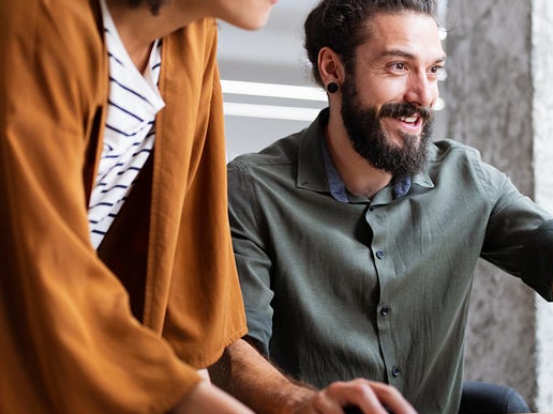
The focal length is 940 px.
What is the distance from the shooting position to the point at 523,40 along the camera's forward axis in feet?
8.61

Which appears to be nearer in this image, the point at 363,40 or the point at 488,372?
the point at 363,40

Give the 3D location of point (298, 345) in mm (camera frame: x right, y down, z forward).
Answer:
(35, 222, 1519)

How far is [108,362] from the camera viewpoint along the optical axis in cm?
82

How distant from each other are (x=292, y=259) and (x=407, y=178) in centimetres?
27

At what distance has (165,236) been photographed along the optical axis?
114cm

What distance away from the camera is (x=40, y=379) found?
0.84m

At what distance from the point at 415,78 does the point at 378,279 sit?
15.9 inches

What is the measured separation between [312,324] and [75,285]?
2.30 feet

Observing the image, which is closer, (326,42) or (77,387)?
(77,387)

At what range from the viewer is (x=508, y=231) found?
5.29 ft

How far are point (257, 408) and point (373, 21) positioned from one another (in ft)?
2.83

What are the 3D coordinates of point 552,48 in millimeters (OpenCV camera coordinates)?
(760, -439, 2631)

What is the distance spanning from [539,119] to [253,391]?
66.6 inches

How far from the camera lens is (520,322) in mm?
2594

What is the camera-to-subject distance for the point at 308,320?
1.51 m

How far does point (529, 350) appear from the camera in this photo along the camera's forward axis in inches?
101

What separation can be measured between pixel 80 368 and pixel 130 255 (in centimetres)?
43

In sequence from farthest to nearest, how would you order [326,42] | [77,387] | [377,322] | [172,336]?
[326,42]
[377,322]
[172,336]
[77,387]

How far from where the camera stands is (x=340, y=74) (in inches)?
69.6

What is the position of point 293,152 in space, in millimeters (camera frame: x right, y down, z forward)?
(29, -98, 1685)

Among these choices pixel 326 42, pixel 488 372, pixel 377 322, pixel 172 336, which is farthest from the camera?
pixel 488 372

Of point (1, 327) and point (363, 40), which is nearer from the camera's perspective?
point (1, 327)
